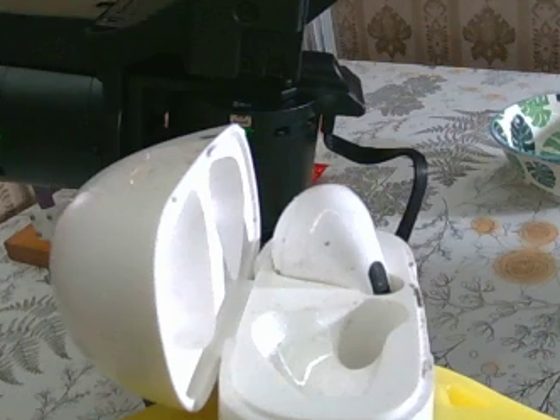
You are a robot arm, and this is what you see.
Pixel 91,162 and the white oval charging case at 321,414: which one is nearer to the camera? The white oval charging case at 321,414
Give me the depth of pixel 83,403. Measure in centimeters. 39.5cm
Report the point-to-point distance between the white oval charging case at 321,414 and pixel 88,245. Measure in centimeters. 2.6cm
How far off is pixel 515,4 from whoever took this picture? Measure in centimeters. 74.2cm
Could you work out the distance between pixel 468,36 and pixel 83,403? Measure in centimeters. 62.9cm
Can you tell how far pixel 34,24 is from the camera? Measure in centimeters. 21.9cm
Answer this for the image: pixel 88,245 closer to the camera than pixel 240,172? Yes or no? Yes
